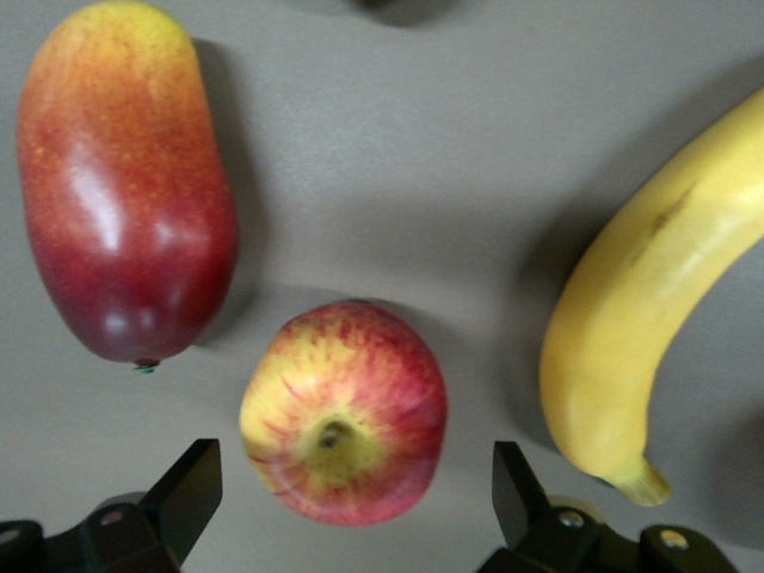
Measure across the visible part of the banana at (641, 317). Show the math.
Physical size: about 13.7 cm
Endpoints: (586, 472), (711, 125)
Size in the image = sqrt((711 - 586)^2 + (472 - 125)^2) = 369 px
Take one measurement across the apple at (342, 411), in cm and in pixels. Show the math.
Physical size: about 6.8 cm
Endpoints: (256, 368), (438, 460)
Size in the image = sqrt((438 - 256)^2 + (460 - 368)^2) = 204 px
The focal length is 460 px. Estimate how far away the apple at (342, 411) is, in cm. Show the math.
Depth = focal length * physical size / size in the image = 460 * 6.8 / 204 = 15.3 cm
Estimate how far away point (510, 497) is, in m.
0.128
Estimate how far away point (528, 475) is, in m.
0.127
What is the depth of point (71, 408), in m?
0.217
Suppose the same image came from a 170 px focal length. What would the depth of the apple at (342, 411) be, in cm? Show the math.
Depth = focal length * physical size / size in the image = 170 * 6.8 / 204 = 5.7 cm
